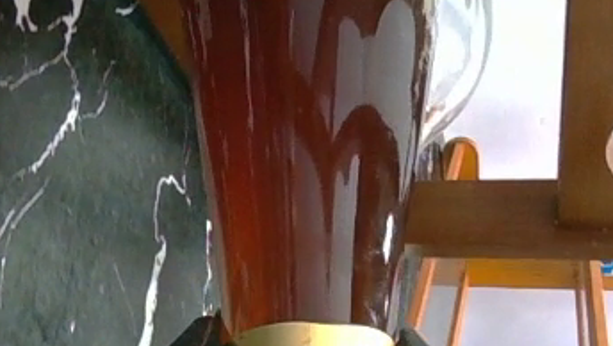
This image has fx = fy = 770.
- camera-to-pixel x=567, y=211 minus camera-to-pixel x=223, y=337?
- About 5.6 inches.
- Can you tell how far pixel x=159, y=207 is from the camera?
- About 9.1 inches.
- Which is at a greater distance from the camera, pixel x=350, y=214 or pixel x=164, y=88?
- Pixel x=164, y=88.
- How far from the camera would you say pixel x=236, y=334 is?
- About 5.0 inches.
- Along the viewing direction, how far away is pixel x=195, y=177?
- About 10.1 inches.
